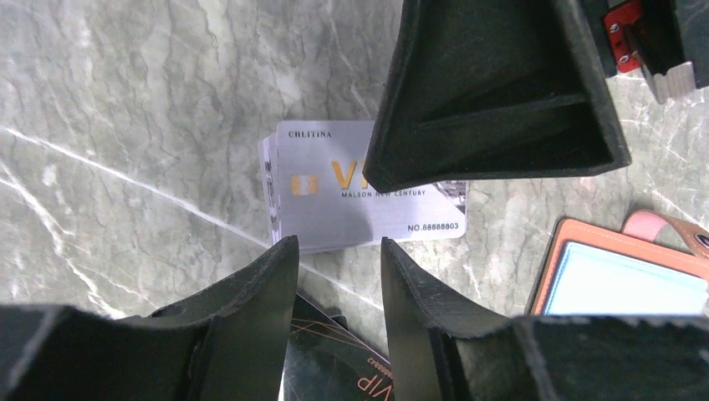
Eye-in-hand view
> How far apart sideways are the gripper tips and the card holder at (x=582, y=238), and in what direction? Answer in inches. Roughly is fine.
5 in right or so.
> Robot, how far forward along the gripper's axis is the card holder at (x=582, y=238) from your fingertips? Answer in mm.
Roughly 28 mm ahead of the tips.
